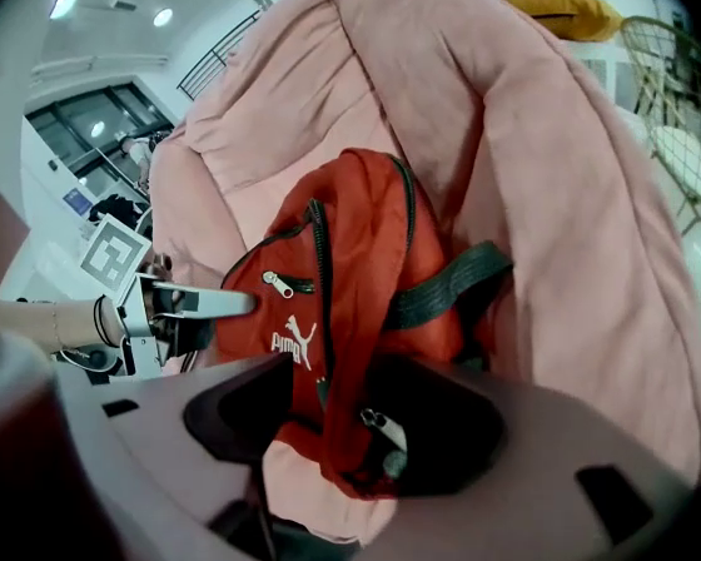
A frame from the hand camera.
Prompt: closer one? the surface at (475, 143) / the surface at (491, 127)
Response: the surface at (491, 127)

Prompt: how far away is the surface at (274, 109) from the camera in this shot
Round it.
Response: approx. 20 centimeters

Prompt: Depth to the surface at (332, 203), please. Round it.
Response: approx. 12 centimeters

Prompt: Determine whether the surface at (230, 135) is located at a distance greater than 50 centimeters from the camera. Write 1 for yes and 0 for no.
Response: 0

